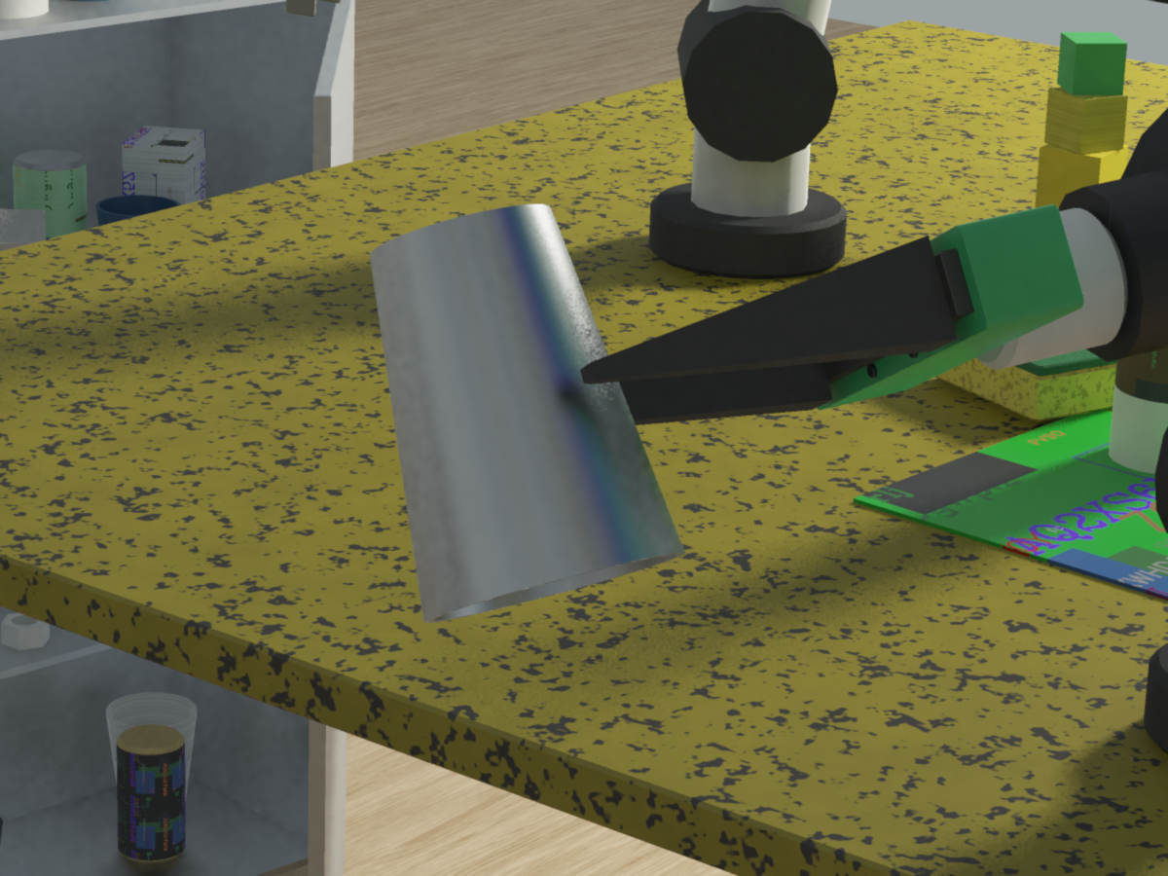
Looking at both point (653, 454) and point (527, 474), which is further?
point (653, 454)

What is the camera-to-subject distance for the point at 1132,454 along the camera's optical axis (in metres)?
1.79

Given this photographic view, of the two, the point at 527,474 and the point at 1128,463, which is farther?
the point at 1128,463

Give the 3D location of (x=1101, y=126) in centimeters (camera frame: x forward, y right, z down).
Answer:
(218.6, 34.0, -20.5)

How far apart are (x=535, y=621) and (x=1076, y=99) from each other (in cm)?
77.3

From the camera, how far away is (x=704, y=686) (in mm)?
1492

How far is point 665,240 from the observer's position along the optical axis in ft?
7.05

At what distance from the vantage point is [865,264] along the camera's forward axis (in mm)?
1008

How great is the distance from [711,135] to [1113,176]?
0.942ft

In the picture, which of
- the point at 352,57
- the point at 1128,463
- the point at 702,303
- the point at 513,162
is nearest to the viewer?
the point at 1128,463

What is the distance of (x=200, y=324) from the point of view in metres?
1.99

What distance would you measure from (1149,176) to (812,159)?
4.421 feet

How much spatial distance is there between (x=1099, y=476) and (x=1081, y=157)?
0.46 metres

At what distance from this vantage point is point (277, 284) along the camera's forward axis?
81.91 inches

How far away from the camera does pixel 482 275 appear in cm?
100.1

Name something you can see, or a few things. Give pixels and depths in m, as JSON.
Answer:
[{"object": "cup", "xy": [508, 419], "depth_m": 0.992}, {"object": "block", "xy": [1091, 63], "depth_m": 2.178}]

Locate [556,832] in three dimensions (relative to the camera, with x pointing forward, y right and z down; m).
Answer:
(3.350, -0.028, 0.397)

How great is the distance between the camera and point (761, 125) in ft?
6.90
